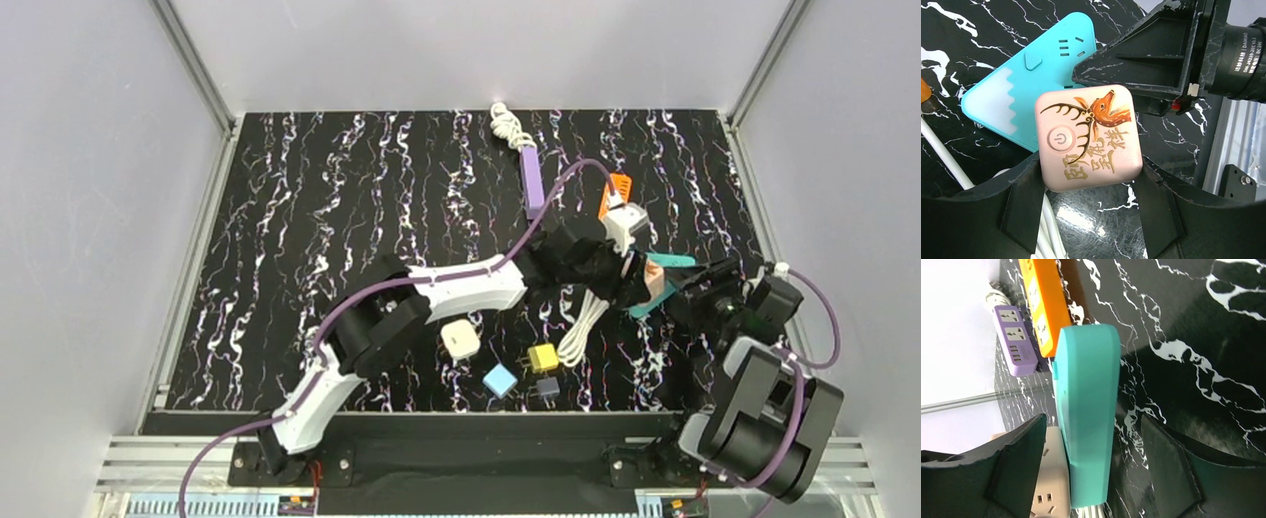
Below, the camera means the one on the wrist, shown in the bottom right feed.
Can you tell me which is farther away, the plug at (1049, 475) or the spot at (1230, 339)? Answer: The plug at (1049, 475).
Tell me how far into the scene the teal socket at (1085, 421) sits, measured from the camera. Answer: 13.0 centimetres.
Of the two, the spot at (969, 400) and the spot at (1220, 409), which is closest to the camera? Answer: The spot at (1220, 409).
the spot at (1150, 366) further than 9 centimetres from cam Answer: Yes.
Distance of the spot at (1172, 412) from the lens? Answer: 16.2 centimetres.
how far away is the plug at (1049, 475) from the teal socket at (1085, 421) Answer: 4.7 centimetres.
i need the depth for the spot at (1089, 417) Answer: 12.9 centimetres.
